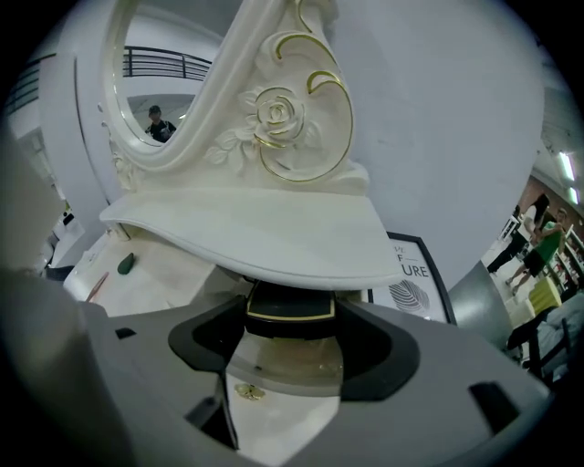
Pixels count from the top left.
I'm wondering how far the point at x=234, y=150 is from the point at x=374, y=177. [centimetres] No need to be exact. 22 centimeters.
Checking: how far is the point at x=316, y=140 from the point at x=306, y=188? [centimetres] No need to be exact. 6 centimeters.
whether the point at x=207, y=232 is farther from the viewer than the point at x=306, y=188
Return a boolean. False
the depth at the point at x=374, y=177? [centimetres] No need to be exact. 20 centimeters.
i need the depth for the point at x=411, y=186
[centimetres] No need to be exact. 19 centimeters.
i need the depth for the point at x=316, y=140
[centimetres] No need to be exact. 14 centimeters.
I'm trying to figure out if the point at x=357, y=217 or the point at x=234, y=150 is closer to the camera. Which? The point at x=357, y=217.
